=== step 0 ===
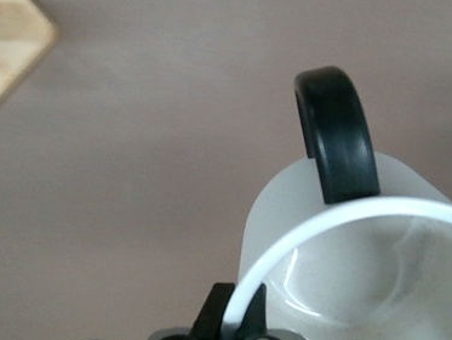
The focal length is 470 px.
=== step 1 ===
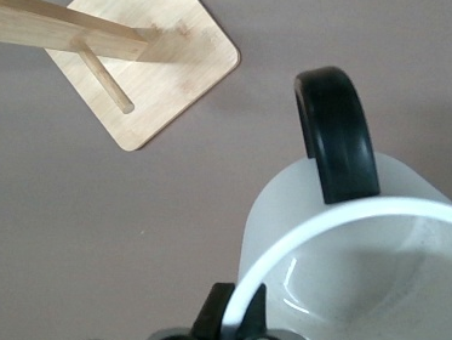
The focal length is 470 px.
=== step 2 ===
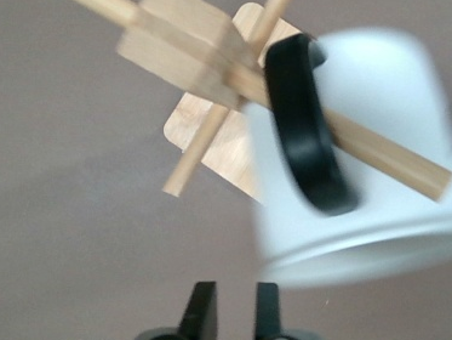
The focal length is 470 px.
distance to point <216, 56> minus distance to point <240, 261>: -33.7 cm
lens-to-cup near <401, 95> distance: 16.8 cm
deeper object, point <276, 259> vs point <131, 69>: point <131, 69>
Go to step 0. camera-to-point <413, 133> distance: 39.3 cm
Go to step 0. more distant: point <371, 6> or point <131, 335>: point <131, 335>
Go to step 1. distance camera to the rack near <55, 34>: 33.6 cm
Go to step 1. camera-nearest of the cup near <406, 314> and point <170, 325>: the cup near <406, 314>
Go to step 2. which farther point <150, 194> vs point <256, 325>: point <150, 194>
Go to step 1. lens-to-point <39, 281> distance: 57.0 cm
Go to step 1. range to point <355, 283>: 20.7 cm
